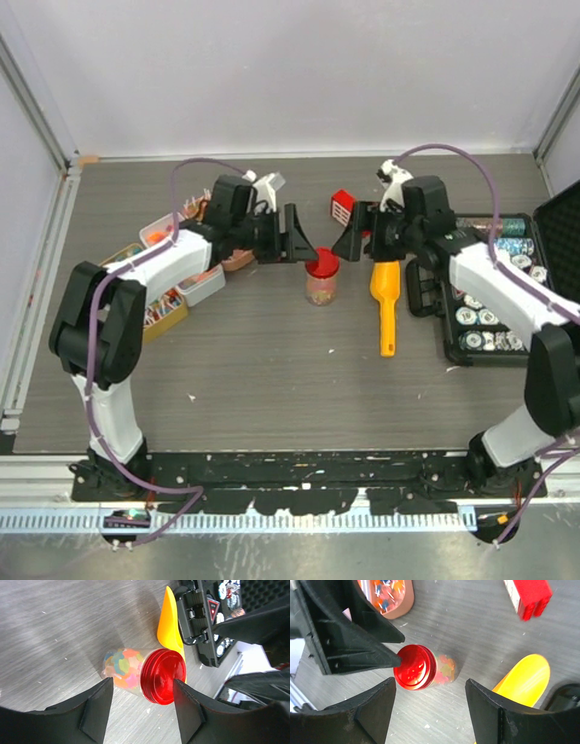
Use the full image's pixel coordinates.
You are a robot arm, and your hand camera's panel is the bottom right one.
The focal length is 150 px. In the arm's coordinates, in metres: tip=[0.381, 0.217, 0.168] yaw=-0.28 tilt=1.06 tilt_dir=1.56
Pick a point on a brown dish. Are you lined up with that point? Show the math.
Brown dish: at (389, 594)
Going straight down, the gripper lands at: (465, 682)
Offset right in the image ≈ -0.172 m
Offset up in the image ≈ 0.213 m
Image right, in the arm's axes = (cos(yaw), sin(yaw)) = (cos(-0.28), sin(-0.28)) = (0.961, -0.276)
Image up, in the arm's axes = (-sin(yaw), cos(yaw)) = (0.276, 0.961)
Move = offset right × image right + offset up × image up = -0.172 × (0.961, -0.276) + 0.213 × (0.276, 0.961) = (-0.107, 0.252) m
Target = tip + move = (0.381, 0.217) + (-0.107, 0.252) = (0.274, 0.469) m
Length of the move = √((-0.107)² + 0.252²) = 0.274 m
Lined up (within 0.02 m)? 0.274 ≥ 0.02, so no
